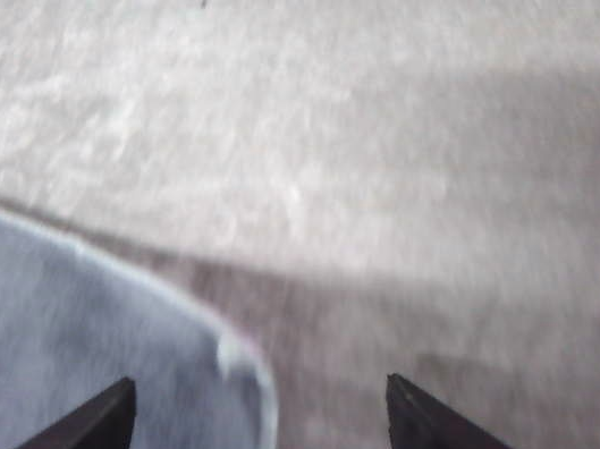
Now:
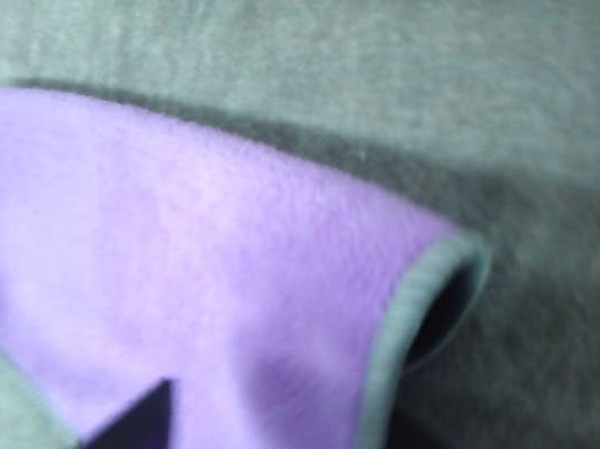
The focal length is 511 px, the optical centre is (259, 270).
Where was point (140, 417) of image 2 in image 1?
on the gripper
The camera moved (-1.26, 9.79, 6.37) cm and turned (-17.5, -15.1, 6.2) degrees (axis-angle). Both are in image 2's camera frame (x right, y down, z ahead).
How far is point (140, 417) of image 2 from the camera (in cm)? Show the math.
In image 1: it moves with the camera, so can't triangulate
Estimated depth ≈ 10.3 cm
